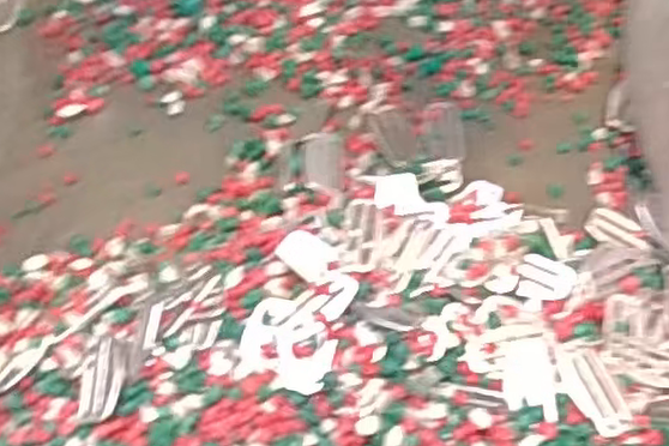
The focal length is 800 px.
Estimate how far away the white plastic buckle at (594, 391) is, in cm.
51.9
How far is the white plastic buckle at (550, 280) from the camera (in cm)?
55.8
